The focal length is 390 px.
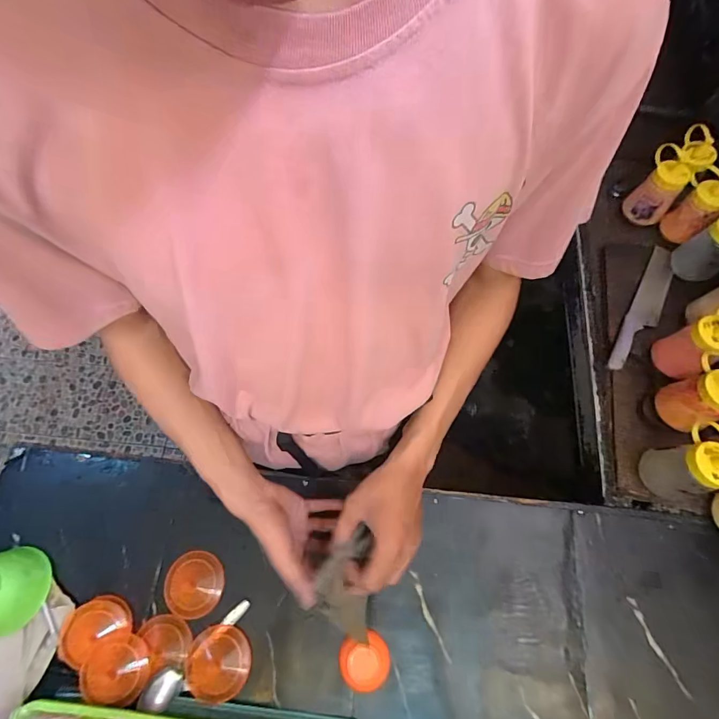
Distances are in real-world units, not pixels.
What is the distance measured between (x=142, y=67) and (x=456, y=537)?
0.607 metres

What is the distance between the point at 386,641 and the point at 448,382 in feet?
1.186

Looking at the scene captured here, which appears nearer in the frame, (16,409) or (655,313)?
(655,313)

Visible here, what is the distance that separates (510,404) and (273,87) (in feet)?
4.673

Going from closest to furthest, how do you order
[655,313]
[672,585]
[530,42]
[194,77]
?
[194,77], [530,42], [672,585], [655,313]

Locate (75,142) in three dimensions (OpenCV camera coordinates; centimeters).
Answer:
(-13.4, -10.2, 18.5)

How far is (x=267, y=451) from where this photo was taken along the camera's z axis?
1.582ft

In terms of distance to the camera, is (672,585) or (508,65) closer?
(508,65)

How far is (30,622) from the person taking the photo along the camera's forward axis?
537 millimetres

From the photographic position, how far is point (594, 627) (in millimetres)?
529

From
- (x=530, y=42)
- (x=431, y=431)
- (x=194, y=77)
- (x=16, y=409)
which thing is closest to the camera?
(x=194, y=77)

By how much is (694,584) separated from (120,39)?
81.6 cm

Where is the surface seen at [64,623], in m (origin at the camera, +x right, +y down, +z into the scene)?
(-0.405, 0.362, 0.541)

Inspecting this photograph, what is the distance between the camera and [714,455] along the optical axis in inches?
19.92

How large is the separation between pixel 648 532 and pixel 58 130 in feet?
2.554

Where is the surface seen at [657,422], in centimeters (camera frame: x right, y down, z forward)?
(46.5, 9.8, 61.5)

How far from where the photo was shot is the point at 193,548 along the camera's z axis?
581mm

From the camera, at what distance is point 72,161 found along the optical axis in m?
0.192

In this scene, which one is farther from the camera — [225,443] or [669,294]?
[669,294]

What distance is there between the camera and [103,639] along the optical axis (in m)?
0.525

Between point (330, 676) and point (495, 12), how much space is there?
0.682 meters

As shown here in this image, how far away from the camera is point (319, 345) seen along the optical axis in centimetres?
30.0

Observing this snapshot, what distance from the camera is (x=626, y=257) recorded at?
29.06 inches
